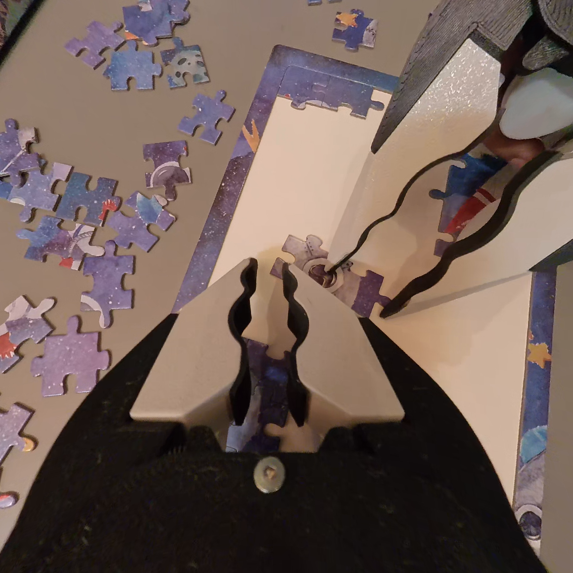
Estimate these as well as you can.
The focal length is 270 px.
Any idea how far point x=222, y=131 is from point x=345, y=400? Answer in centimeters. 18.2 cm
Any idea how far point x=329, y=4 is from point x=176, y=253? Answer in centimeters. 22.6 cm
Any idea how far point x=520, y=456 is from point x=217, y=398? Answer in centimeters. 17.7 cm
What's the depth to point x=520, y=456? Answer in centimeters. 14.9 cm
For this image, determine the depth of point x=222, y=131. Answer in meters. 0.179 m
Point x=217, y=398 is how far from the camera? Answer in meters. 0.066 m
